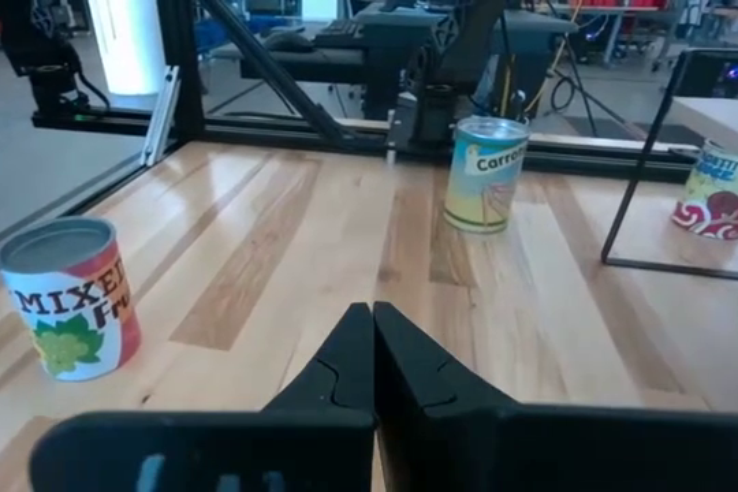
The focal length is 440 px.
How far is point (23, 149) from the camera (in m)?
2.691
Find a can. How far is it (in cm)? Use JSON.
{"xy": [58, 260], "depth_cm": 25.3}
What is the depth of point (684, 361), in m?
0.299
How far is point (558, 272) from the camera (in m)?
0.389
